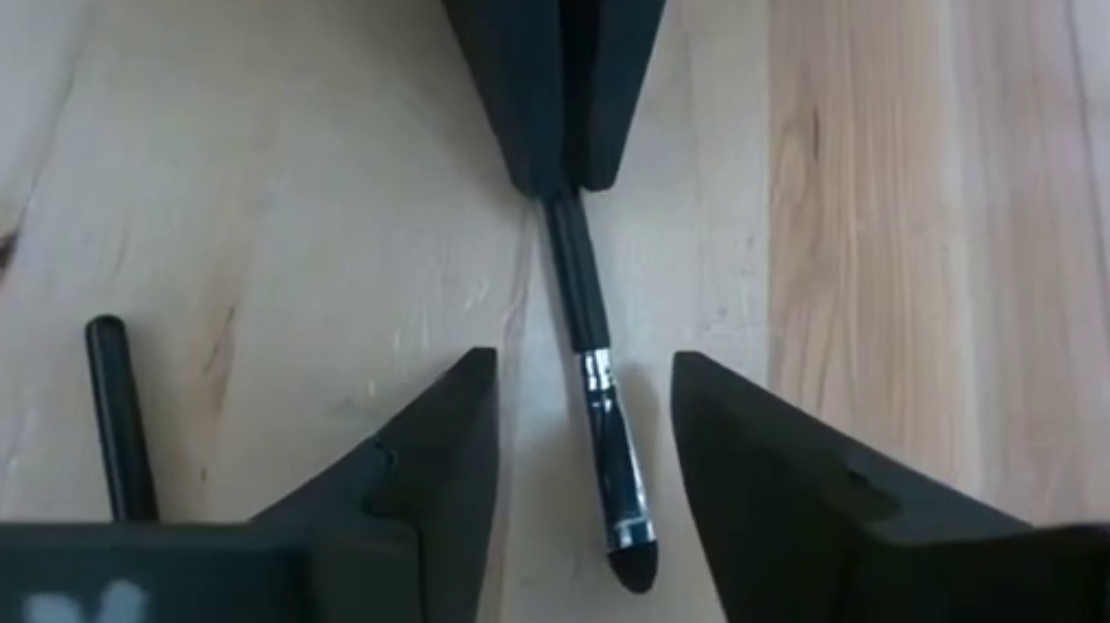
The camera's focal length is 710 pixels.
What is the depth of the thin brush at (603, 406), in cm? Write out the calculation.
Real size ~ 6.0 cm
Edges: (561, 195), (641, 592)
Size in the image = sqrt((641 - 561)**2 + (592 - 195)**2) = 405 px
Depth = focal length * real size / size in the image = 710 * 6.0 / 405 = 10.5 cm
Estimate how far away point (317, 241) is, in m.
0.106
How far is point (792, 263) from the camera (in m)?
0.123
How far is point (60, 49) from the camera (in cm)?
10.3
